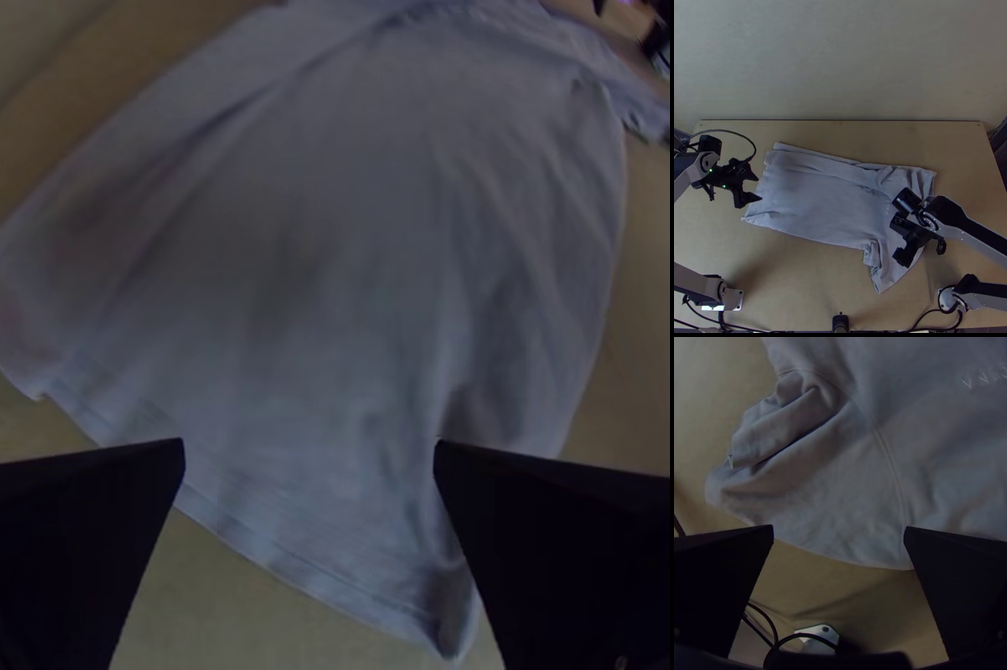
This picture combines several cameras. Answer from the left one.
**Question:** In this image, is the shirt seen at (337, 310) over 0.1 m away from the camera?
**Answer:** Yep.

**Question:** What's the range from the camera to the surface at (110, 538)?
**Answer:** About 6.6 cm.

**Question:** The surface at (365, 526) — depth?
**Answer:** About 17.3 cm.

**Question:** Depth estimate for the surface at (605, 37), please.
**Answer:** About 37.6 cm.

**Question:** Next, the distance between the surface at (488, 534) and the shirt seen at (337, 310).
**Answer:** About 14.1 cm.

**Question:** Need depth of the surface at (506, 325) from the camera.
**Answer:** About 21.1 cm.

